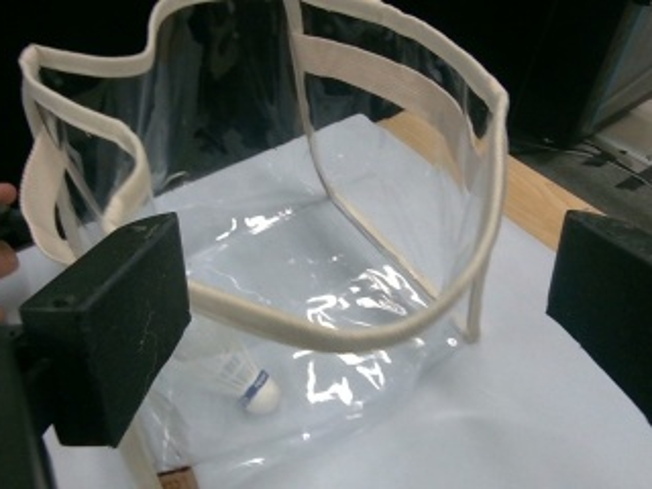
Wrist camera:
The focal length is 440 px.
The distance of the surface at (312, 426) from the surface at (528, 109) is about 149.7 centimetres.
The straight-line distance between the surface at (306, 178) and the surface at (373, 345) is 37.0 centimetres.
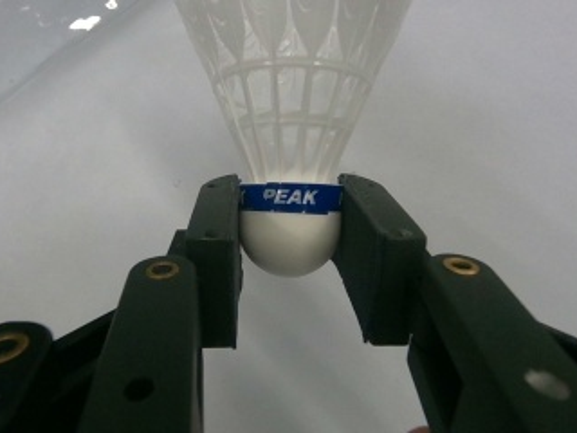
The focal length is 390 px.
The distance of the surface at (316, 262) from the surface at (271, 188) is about 2.3 centimetres.
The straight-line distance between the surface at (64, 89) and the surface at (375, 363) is 18.7 centimetres.
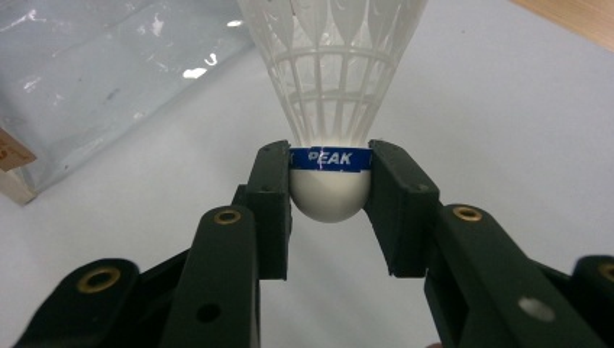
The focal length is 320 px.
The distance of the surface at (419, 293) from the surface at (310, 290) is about 6.1 centimetres.
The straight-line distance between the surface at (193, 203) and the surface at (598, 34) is 35.3 centimetres.
